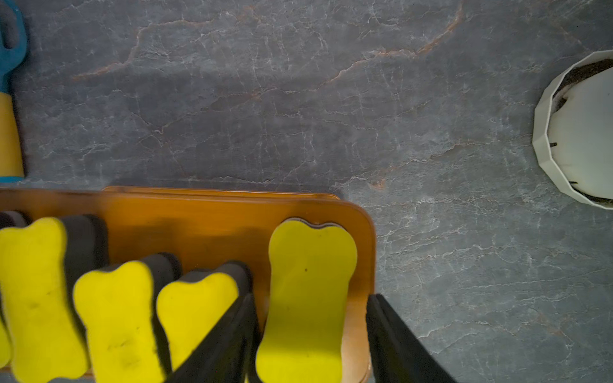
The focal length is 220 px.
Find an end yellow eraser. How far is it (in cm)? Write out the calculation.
Location: (312, 252)
Opposite edges: (269, 299), (345, 308)
Apparent span = √((345 − 269)² + (308 − 299)²) = 77 px
Actual span ≈ 3.4 cm
Depth = focal length × actual span / apparent span = 220 × 3.4 / 77 = 9.7 cm
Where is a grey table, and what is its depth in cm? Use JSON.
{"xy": [298, 99], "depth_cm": 26.2}
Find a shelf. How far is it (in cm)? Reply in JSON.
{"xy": [206, 225], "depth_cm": 11.6}
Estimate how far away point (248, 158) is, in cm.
26.2
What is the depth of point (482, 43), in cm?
25.6
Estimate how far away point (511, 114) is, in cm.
25.5
